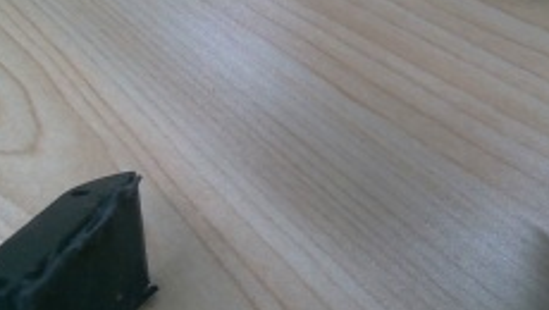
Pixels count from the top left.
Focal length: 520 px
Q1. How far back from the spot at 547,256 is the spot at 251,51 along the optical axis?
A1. 3.0 centimetres.

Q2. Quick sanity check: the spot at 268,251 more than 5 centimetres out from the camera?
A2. Yes.

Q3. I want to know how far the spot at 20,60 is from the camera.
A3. 13.1 centimetres.

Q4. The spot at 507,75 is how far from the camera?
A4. 12.0 centimetres.

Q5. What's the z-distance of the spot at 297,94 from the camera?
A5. 12.1 centimetres.

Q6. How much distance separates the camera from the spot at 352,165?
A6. 11.1 centimetres.

